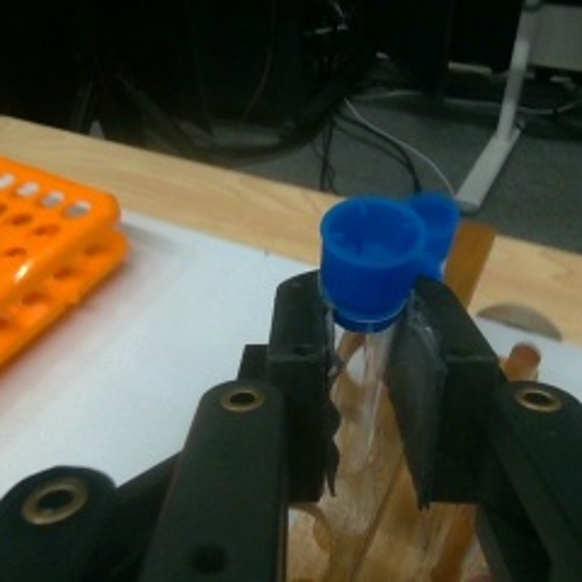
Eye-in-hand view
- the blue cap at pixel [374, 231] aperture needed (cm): 1.3
